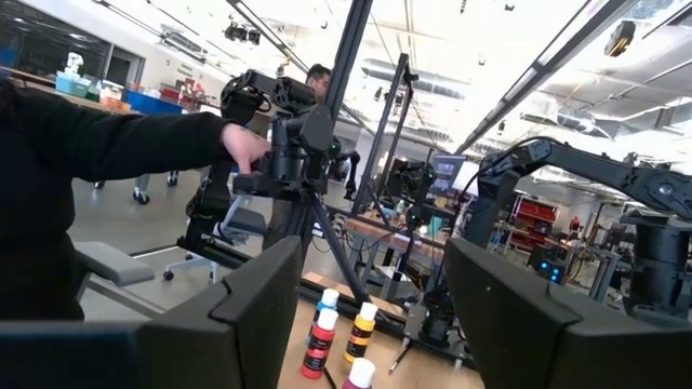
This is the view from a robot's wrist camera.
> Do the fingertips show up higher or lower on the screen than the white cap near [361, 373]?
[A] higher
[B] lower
[A] higher
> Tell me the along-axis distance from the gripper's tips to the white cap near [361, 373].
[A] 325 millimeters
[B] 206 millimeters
[B] 206 millimeters
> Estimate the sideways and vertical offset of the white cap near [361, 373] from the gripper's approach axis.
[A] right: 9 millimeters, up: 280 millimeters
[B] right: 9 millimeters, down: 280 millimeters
[B] right: 9 millimeters, down: 280 millimeters
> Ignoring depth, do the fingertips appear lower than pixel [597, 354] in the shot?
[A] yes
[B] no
[B] no
